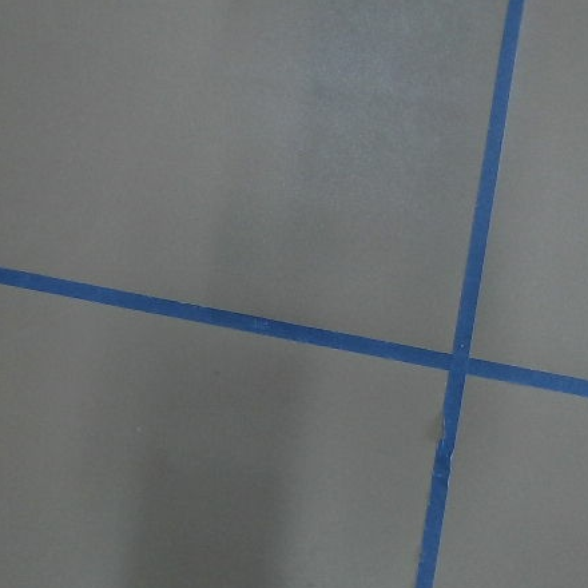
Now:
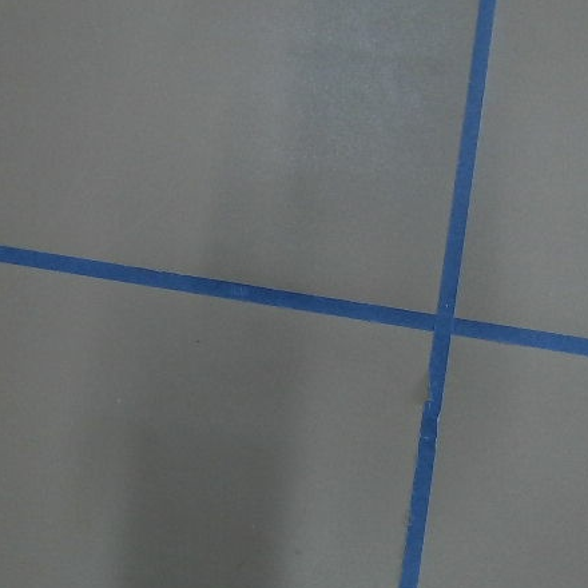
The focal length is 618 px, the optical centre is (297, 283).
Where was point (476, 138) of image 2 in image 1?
[494, 182]
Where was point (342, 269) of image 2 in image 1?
[361, 306]
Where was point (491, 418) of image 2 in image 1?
[502, 458]
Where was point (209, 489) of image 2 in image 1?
[224, 520]
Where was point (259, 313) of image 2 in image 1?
[279, 347]
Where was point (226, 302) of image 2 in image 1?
[246, 335]
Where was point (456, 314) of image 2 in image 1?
[471, 354]
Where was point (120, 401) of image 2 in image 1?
[140, 429]
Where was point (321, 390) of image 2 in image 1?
[337, 425]
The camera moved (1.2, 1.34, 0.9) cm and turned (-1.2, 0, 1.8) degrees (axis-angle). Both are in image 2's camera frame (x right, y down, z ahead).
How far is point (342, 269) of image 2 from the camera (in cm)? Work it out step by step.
Match in image 1: (361, 306)
Lens distortion: small
Without the rotation = (361, 306) rotated by (1.2, 0, -1.8) degrees = (361, 291)
Shift in y = 291 − 269 = 22 px
Pixels from centre = 291 − 283 = 8 px
Depth = (focal length × move down − pixels from centre × move ahead) ÷ shift = (618 × 1.34 − 8 × 0.9) ÷ 22 = (828.12 − 7.2) ÷ 22 = 820.92 ÷ 22 = 37.3 cm
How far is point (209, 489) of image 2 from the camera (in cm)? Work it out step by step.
Match in image 1: (224, 520)
Lens distortion: small
Without the rotation = (224, 520) rotated by (1.2, 0, -1.8) degrees = (232, 507)
Shift in x = 232 − 209 = 23 px
Pixels from centre = 232 − 297 = -65 px
Depth = (focal length × move right − pixels from centre × move ahead) ÷ shift = (618 × 1.2 − (-65) × 0.9) ÷ 23 = (741.6 − (-58.5)) ÷ 23 = 800.1 ÷ 23 = 34.8 cm
